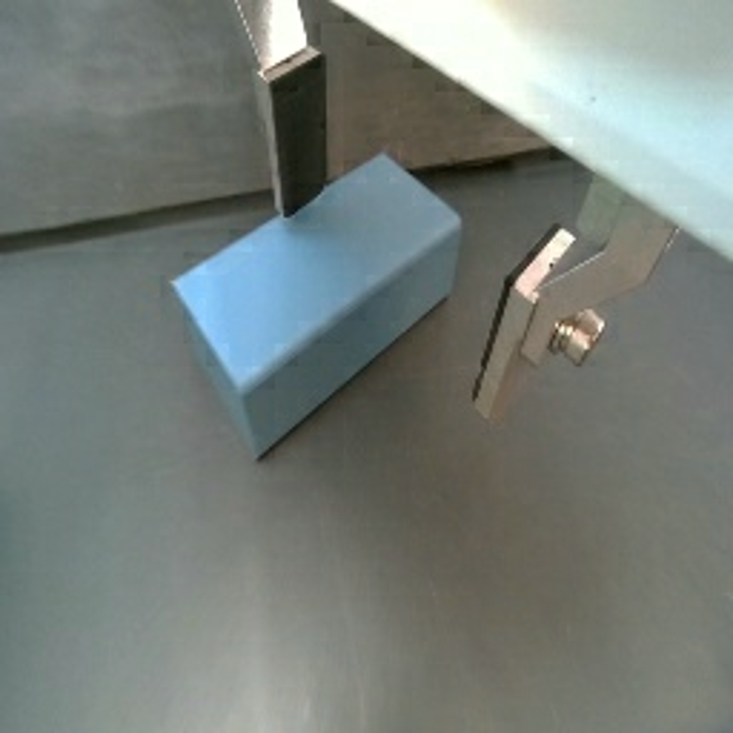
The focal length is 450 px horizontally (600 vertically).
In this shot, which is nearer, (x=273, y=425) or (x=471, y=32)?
(x=471, y=32)

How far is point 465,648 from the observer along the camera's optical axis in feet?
0.42

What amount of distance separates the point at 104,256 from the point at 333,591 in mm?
166

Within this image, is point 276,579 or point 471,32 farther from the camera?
point 276,579

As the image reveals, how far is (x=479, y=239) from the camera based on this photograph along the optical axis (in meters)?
0.22

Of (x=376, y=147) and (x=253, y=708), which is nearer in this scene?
(x=253, y=708)

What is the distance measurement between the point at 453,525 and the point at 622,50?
0.11 metres

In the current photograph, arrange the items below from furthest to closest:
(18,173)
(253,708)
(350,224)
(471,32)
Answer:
(18,173) > (350,224) > (253,708) > (471,32)

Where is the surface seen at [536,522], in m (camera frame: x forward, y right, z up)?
(0.146, 0.059, -0.038)

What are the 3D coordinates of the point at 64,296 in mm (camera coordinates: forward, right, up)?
(200, -132, 25)

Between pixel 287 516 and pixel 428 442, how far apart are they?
0.05 metres

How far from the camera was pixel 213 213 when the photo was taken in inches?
9.02

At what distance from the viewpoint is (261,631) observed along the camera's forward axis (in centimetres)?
13.0

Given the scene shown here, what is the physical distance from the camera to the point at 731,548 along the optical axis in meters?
0.14

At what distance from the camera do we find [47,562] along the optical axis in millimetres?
140

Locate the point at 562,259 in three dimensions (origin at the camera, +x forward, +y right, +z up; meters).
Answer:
(0.106, 0.048, 0.020)

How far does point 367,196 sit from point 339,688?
0.437ft

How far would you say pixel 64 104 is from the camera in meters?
0.21

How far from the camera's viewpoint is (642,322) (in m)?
0.19

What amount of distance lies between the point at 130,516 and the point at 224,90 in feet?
0.51

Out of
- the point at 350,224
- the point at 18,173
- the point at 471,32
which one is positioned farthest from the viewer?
the point at 18,173

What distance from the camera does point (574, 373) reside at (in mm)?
177

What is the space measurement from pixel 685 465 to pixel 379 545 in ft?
0.36
